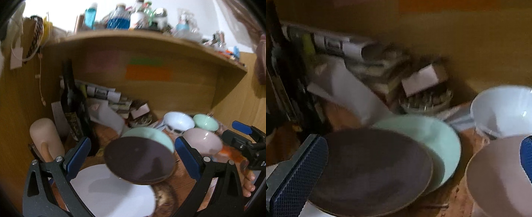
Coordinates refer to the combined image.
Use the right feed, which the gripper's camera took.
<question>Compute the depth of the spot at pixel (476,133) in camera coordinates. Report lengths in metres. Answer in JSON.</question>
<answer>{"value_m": 0.389}</answer>
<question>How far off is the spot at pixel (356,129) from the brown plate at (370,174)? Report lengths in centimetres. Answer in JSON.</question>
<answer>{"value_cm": 10.3}</answer>
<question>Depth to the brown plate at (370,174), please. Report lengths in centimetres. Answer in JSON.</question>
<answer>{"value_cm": 32.7}</answer>
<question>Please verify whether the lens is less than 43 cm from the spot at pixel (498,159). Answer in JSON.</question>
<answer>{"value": true}</answer>
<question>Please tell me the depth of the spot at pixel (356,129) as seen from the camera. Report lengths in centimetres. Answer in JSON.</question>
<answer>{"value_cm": 40.4}</answer>
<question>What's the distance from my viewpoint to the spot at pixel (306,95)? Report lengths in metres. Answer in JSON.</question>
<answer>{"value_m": 0.392}</answer>
